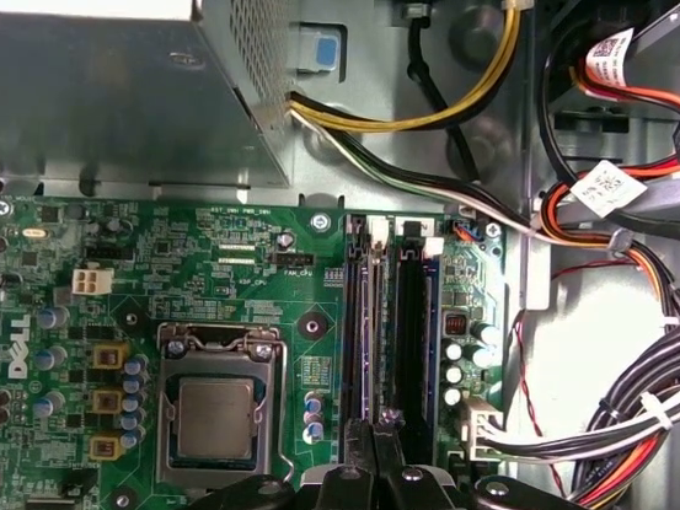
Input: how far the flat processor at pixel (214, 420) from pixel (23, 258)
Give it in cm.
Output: 10 cm
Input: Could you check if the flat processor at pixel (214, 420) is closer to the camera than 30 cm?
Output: yes
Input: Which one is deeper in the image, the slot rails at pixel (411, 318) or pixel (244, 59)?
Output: the slot rails at pixel (411, 318)
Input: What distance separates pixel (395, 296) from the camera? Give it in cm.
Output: 20 cm
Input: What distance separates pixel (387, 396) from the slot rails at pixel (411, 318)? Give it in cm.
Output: 3 cm
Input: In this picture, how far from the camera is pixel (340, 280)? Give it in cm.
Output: 20 cm
